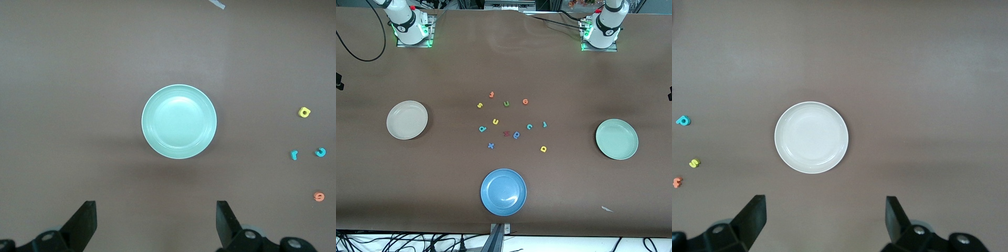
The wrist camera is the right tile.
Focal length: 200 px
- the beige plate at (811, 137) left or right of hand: Left.
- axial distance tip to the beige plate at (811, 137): 0.40 m.
